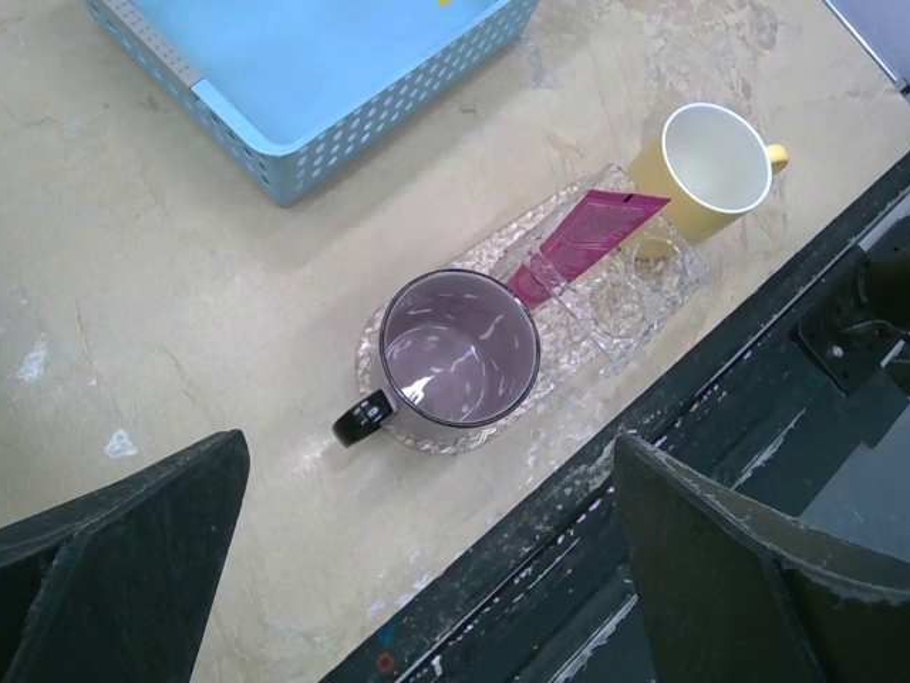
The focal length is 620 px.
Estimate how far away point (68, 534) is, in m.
0.084
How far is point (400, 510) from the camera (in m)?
0.389
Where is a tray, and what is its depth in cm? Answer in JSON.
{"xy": [297, 77], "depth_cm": 45.0}
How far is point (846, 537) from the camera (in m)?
0.457
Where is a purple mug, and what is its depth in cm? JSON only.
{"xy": [457, 355], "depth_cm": 41.4}
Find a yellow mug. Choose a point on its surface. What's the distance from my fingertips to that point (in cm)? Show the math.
Where the fingertips would meet: at (428, 446), depth ≈ 14.8 cm
Yellow mug: at (708, 164), depth ≈ 43.7 cm
Forward = object depth − fingertip depth = 43.7 − 14.8 = 28.9 cm
Right of the fingertips ≈ 18.6 cm
Down from the fingertips ≈ -15.3 cm
Straight-line distance = √(forward² + right² + down²) = √(28.9² + 18.6² + (-15.3)²) = 37.6 cm
